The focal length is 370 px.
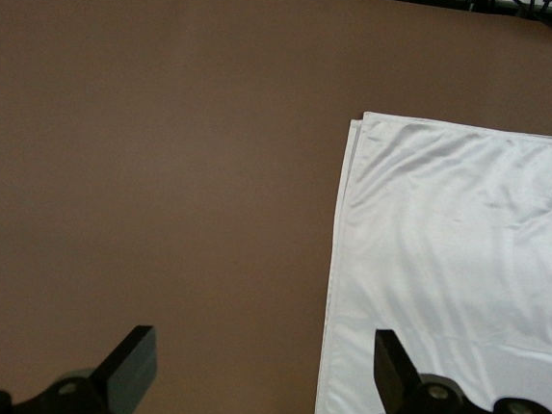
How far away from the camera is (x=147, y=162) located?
2.087 feet

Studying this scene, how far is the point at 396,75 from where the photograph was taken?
603 mm

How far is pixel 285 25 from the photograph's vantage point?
0.616 metres

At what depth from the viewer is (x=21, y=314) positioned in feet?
2.145

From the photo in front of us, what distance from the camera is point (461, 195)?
0.595 m

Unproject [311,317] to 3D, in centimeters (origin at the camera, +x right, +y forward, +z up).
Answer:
(6.0, 61.8, -18.3)

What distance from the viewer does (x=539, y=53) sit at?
58.5 cm

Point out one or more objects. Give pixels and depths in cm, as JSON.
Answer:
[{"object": "cloth", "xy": [460, 259], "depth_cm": 59.7}]

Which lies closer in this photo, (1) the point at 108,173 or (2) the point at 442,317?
(2) the point at 442,317

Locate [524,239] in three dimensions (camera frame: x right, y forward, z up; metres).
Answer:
(0.404, 0.588, -0.053)

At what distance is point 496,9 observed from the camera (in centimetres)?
60.3

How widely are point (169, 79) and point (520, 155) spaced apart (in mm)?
593

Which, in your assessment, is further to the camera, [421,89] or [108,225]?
[108,225]

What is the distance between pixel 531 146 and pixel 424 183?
0.597 ft

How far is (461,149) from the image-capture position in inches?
23.33

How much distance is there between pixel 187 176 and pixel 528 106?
1.874 feet

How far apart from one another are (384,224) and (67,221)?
535 millimetres

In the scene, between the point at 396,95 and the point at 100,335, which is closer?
the point at 396,95
